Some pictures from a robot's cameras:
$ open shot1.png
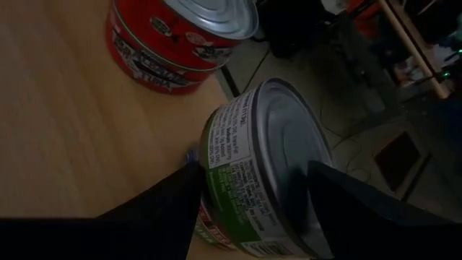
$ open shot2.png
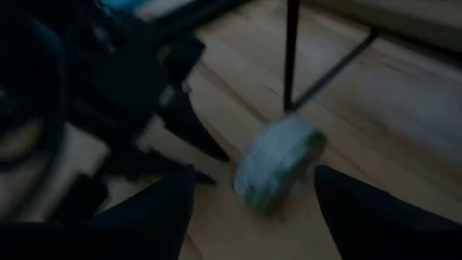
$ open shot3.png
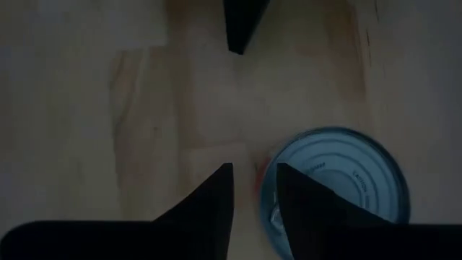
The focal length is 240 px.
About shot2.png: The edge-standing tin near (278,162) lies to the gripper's right.
